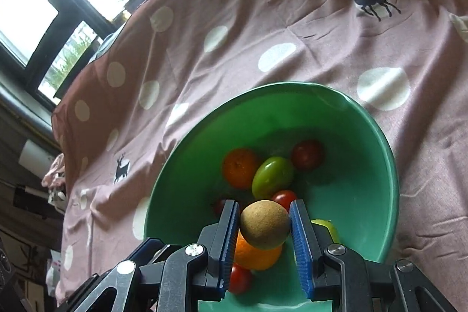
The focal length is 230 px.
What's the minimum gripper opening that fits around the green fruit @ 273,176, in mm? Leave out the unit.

29

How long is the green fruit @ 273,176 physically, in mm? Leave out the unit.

44

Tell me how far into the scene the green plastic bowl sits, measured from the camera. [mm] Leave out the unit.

181

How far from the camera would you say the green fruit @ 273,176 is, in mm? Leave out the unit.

206

